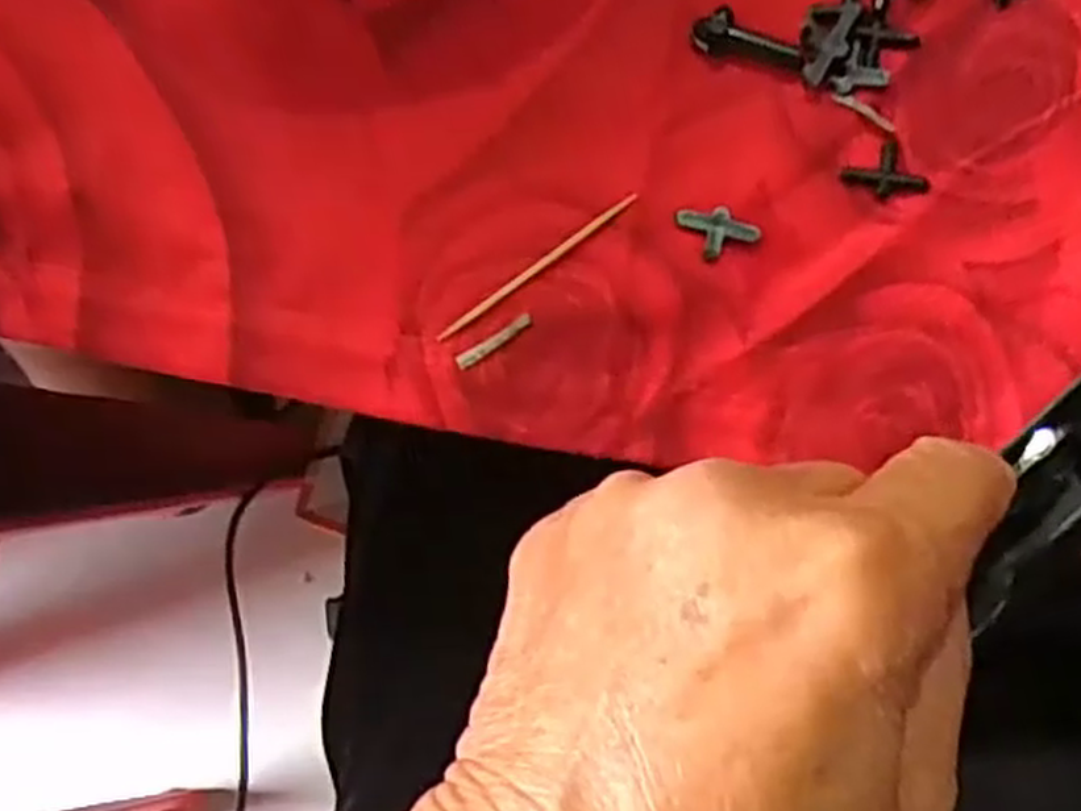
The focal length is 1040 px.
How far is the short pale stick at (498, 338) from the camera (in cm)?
26.9
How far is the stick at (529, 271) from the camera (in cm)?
26.8
